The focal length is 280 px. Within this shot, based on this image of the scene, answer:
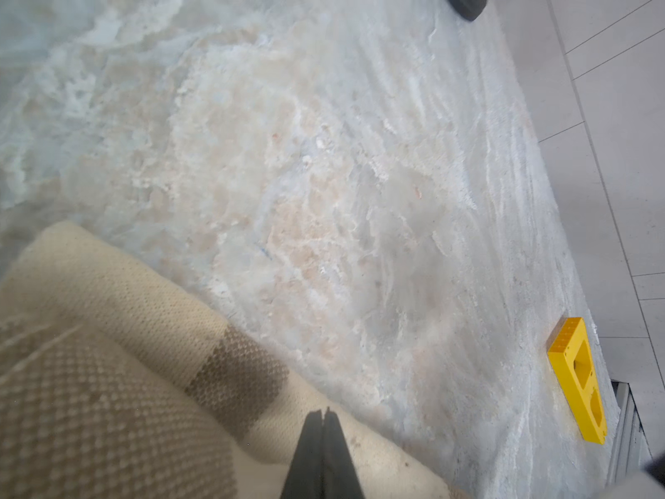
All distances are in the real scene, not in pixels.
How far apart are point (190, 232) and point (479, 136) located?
1.004ft

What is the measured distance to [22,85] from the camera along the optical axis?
0.301 feet

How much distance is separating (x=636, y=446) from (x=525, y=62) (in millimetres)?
603

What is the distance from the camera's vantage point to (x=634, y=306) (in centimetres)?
46.1

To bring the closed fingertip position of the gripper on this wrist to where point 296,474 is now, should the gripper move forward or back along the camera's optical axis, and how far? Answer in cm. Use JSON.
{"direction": "back", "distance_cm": 3.0}

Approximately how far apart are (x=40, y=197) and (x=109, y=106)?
40 millimetres

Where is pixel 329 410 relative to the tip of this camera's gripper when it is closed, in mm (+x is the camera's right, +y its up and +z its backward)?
(1, -17, -35)

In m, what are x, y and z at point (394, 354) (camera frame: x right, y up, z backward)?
(0.038, -0.061, -0.171)

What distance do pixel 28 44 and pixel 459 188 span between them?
275 mm

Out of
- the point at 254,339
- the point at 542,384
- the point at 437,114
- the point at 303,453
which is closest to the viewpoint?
the point at 303,453

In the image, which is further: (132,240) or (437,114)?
(437,114)

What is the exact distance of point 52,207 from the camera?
9.0 cm

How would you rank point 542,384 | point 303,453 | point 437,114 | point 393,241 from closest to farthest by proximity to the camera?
point 303,453, point 393,241, point 437,114, point 542,384

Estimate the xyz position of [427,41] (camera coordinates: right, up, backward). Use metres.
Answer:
(0.090, 0.184, -0.273)

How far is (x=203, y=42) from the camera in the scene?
0.135m

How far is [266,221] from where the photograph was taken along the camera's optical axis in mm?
136

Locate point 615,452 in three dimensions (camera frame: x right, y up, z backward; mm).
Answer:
(396, -266, -393)

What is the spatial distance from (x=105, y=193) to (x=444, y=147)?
250mm

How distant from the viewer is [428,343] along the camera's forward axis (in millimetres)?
192

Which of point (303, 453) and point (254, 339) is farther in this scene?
point (254, 339)

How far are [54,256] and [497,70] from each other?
0.470 meters

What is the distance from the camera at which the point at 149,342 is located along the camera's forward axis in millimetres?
91

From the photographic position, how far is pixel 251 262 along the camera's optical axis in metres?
0.127

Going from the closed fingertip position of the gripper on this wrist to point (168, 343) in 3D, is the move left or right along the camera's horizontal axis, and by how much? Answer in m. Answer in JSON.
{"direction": "left", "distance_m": 0.054}

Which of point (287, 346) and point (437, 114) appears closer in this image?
point (287, 346)

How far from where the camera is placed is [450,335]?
21.0cm

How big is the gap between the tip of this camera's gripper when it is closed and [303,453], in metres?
0.024
